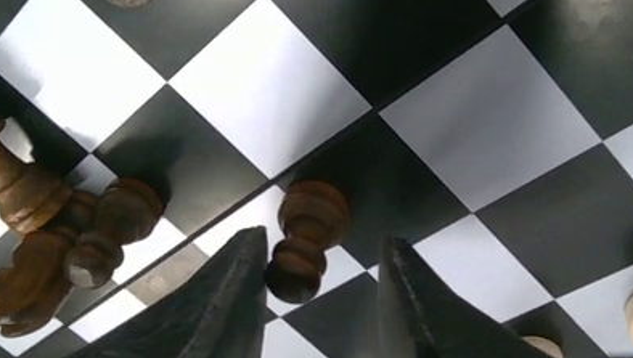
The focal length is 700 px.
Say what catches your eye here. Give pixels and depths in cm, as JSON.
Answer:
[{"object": "upright dark pawn", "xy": [307, 231], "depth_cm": 14.9}]

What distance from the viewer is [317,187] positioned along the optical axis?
15.6cm

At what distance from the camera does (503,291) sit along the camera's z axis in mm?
165

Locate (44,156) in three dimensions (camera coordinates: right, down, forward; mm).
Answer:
(-67, -6, 172)

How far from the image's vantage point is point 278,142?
0.504ft

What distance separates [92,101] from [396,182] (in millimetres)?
71

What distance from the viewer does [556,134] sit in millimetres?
137

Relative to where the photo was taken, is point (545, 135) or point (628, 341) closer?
point (545, 135)

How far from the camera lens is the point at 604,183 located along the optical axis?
0.464ft

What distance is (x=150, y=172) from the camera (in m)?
0.168

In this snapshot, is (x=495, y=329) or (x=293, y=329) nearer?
(x=495, y=329)

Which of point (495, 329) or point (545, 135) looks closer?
point (495, 329)

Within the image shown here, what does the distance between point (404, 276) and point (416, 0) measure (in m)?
0.051

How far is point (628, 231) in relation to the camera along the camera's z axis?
0.482 feet

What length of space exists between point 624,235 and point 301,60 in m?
0.078

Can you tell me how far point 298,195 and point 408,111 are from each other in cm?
3.2

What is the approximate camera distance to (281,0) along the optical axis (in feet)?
0.437

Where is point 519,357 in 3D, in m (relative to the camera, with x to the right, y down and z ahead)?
(0.024, 0.021, 0.080)
